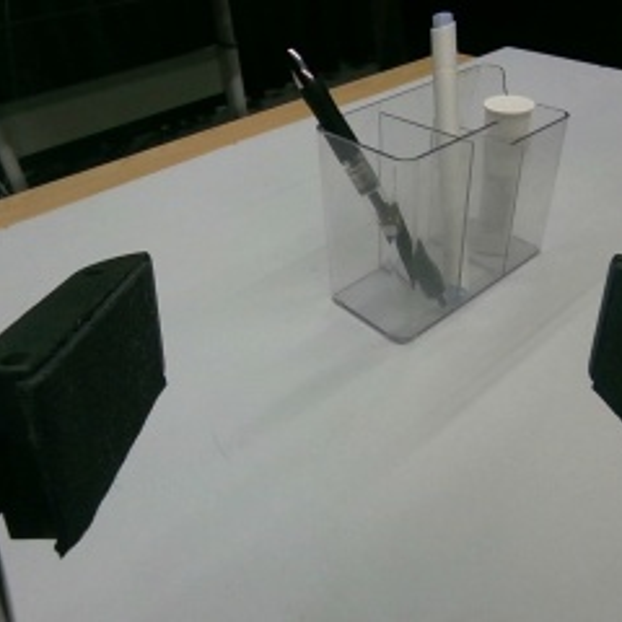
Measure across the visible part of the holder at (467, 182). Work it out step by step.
Real size ≈ 14.6 cm
Edge pixels: (329, 259), (553, 110)
Apparent size = √((553 - 329)² + (259 - 110)²) = 269 px
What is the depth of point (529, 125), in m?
0.31
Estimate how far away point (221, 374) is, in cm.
28.4
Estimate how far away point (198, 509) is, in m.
0.22
